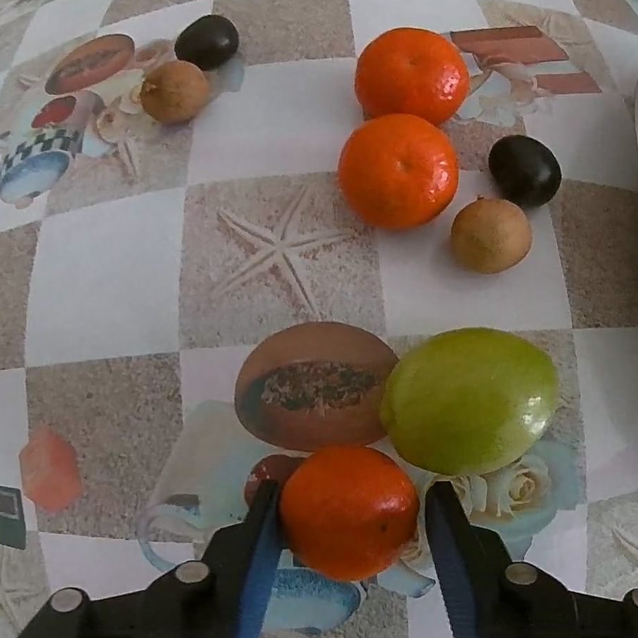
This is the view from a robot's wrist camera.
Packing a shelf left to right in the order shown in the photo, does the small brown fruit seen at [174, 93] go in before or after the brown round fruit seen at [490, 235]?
before

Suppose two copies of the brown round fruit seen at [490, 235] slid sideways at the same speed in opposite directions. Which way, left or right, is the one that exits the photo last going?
left

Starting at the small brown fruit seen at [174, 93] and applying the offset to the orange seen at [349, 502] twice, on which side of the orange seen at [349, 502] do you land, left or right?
right

